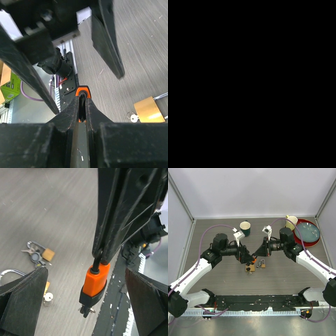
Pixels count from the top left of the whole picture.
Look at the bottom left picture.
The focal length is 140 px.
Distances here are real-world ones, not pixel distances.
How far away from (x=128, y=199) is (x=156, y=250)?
1.893 ft

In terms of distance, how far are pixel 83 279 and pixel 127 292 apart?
0.549 feet

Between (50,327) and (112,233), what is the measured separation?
0.990ft

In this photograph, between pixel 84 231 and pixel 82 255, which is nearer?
pixel 82 255

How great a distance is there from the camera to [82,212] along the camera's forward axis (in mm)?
486

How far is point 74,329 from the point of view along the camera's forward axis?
13.79 inches

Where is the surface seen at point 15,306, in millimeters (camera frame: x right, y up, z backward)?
(-41, -33, -83)

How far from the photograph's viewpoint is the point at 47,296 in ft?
1.109

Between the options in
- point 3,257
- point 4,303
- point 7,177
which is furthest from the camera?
point 7,177

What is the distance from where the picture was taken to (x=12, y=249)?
34.6cm

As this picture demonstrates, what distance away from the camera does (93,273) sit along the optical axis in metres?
0.140

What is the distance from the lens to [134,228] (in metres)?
0.156

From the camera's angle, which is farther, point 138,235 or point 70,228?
point 138,235

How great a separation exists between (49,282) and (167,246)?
59.8 cm

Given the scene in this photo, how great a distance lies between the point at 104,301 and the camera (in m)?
0.413

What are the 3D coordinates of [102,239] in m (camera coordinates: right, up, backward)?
(0.018, 0.013, -0.136)

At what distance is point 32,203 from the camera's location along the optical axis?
0.410m
